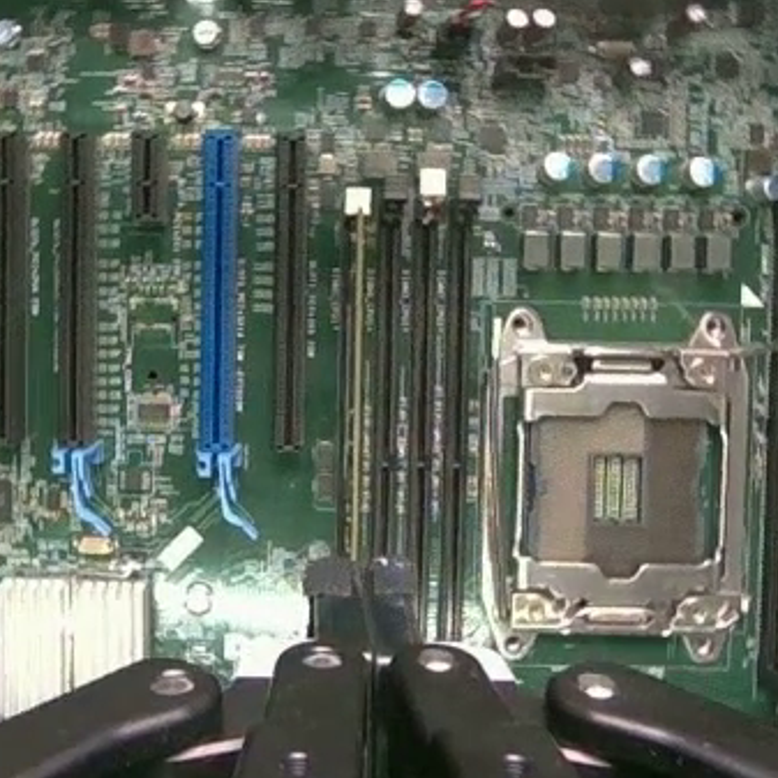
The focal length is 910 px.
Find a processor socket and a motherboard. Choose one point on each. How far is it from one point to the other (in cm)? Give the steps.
Processor socket: pixel (624, 439), depth ≈ 26.5 cm
Motherboard: pixel (372, 268), depth ≈ 26.7 cm
Difference in the image plane ≈ 8.9 cm
Depth difference = 26.7 - 26.5 = 0.2 cm
Total distance = sqrt(difference in the image plane^2 + depth difference^2) = sqrt(8.9^2 + 0.2^2) = 8.9 cm
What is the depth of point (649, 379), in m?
0.263
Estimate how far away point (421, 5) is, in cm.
25.5
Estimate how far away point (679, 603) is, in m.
0.265
